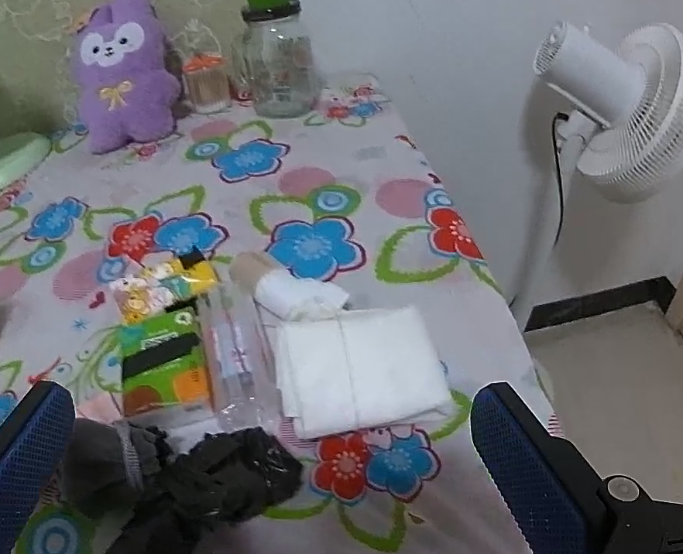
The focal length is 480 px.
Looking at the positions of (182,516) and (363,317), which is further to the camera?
(363,317)

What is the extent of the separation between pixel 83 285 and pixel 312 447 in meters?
0.24

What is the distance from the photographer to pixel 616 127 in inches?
22.95

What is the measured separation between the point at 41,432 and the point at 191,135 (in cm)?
52.5

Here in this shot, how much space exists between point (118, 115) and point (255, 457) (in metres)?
0.48

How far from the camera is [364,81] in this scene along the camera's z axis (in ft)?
2.09

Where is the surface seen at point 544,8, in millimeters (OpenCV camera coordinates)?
(349, -424, 641)

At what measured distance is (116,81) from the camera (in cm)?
50.7

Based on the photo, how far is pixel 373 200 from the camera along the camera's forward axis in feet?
1.36

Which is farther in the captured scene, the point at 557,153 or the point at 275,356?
the point at 557,153

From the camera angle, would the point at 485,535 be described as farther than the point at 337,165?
No

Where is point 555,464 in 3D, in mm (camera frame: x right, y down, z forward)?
(41, 35, 79)

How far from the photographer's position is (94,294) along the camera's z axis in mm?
348

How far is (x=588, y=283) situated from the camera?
1120 millimetres

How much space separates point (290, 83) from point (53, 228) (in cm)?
31.5

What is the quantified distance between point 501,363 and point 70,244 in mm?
386

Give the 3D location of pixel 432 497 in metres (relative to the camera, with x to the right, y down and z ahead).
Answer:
(0.049, 0.111, 0.220)

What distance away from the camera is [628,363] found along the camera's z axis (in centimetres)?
108.8

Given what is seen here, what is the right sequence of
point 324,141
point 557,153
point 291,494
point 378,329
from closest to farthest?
point 291,494
point 378,329
point 324,141
point 557,153

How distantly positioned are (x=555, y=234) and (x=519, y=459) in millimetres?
737

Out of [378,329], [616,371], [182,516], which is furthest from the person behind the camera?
[616,371]

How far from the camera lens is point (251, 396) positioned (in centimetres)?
24.6

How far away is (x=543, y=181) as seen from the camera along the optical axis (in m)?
0.86
